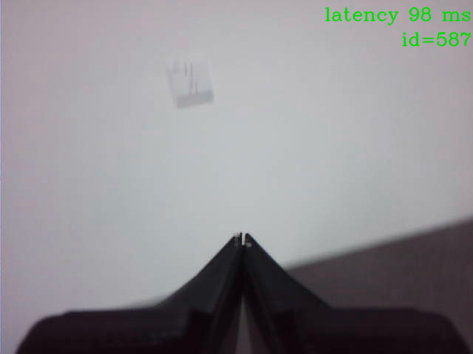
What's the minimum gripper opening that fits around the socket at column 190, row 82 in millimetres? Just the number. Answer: 92
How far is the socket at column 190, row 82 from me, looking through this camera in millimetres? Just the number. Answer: 750
